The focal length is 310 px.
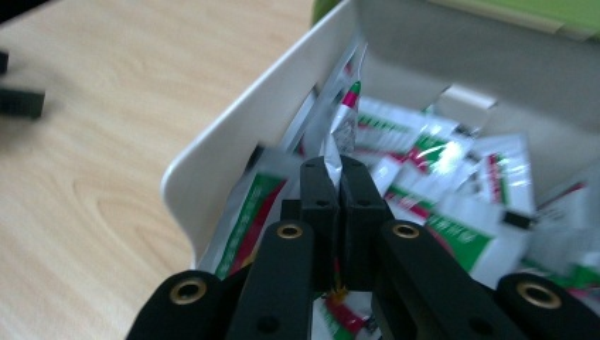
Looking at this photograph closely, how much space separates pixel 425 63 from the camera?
152mm

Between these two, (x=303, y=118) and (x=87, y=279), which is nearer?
(x=303, y=118)

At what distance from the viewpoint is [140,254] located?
189 millimetres

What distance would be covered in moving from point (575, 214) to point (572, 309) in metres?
0.099

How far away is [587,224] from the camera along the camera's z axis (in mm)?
119

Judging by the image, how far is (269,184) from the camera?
0.341 feet

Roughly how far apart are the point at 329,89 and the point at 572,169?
0.406 ft

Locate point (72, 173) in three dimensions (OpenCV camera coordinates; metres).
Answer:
(-0.166, 0.002, 0.224)

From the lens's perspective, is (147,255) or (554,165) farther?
(147,255)

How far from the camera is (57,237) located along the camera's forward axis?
0.642 ft

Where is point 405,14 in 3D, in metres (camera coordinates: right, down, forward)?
(0.047, -0.069, 0.135)

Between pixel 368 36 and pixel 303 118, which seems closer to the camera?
pixel 303 118

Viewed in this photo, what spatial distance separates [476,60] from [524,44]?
0.019 metres

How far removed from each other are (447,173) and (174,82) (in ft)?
0.789

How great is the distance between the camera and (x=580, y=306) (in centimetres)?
5.4

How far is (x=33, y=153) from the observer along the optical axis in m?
0.235

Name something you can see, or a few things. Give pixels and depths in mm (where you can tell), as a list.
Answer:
- box [234, 133]: 104 mm
- sachet [344, 121]

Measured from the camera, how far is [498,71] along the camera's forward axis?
13.6cm
